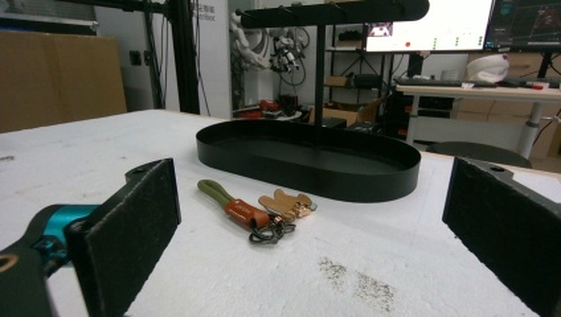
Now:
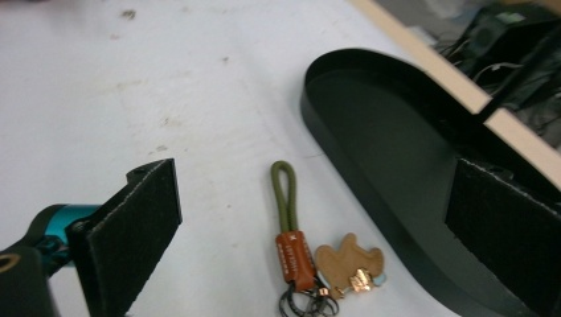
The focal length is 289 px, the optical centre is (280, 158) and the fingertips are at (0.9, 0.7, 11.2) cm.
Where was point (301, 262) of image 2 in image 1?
[251, 208]
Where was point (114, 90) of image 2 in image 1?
[13, 196]
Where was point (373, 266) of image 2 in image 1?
[304, 201]
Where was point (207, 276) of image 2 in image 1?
[178, 252]
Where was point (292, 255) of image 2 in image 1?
[242, 207]
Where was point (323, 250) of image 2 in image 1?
[263, 198]
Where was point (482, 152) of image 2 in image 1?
[336, 145]
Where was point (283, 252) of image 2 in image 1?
[235, 211]
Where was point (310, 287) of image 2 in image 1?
[266, 222]
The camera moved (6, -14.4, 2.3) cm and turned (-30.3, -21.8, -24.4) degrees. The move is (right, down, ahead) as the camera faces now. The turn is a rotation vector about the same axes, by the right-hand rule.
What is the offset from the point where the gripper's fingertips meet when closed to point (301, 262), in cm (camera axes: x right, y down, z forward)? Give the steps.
Match in image 1: (251, 208)
Lens distortion: small
With the camera's turn undone = (251, 208) rotated by (30.3, 21.8, 24.4) degrees = (379, 59)
Disparity in y = 59 - 262 = -203 px
Pixels from centre = 59 - 158 = -99 px
Depth = (focal length * move down - pixels from centre * move ahead) / disparity = (289 * (-14.4) - (-99) * 2.3) / (-203) = (-4161.6 - (-227.7)) / (-203) = -3933.9 / (-203) = 19.4 cm
Right of the camera = (x - centre x) * depth / focal length = (301 - 280) * 19.4 / 289 = 1.4 cm
Down from the camera = (y - centre y) * depth / focal length = (262 - 158) * 19.4 / 289 = 7.0 cm
From the fingertips = (right, down, depth) - fingertips = (1.4, 7.0, 19.4) - (0.9, 0.7, 11.2) = (0.5, 6.3, 8.2) cm
Between the fingers? no
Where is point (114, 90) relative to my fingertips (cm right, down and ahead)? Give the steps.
Match in image 1: (13, 196)
Lens distortion: small
With the camera's turn undone = (13, 196) rotated by (30.3, 21.8, 24.4) degrees = (182, -38)
Disparity in y = -38 - 90 = -128 px
Pixels from centre = -38 - 158 = -196 px
Depth = (focal length * move down - pixels from centre * move ahead) / disparity = (289 * (-14.4) - (-196) * 2.3) / (-128) = (-4161.6 - (-450.8)) / (-128) = -3710.8 / (-128) = 29.0 cm
Right of the camera ≈ -16.8 cm
Down from the camera ≈ -6.9 cm
From the fingertips = (right, down, depth) - fingertips = (-16.8, -6.9, 29.0) - (0.9, 0.7, 11.2) = (-17.7, -7.6, 17.8) cm
Between the fingers? no
